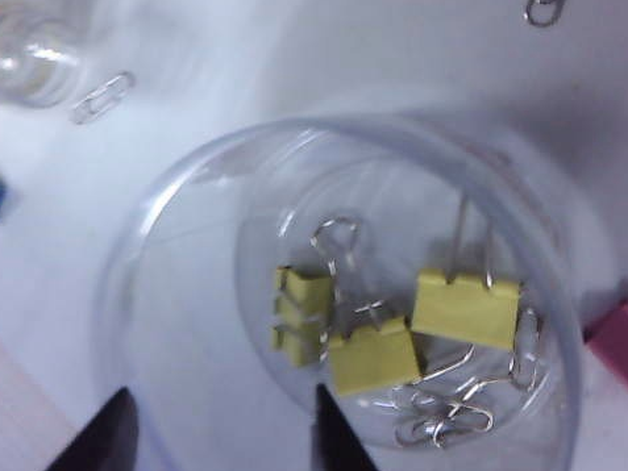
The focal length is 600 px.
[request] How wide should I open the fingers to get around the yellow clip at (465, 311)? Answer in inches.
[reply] I'd say 0.7 inches.
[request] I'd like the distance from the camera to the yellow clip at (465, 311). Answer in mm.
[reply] Approximately 158 millimeters.
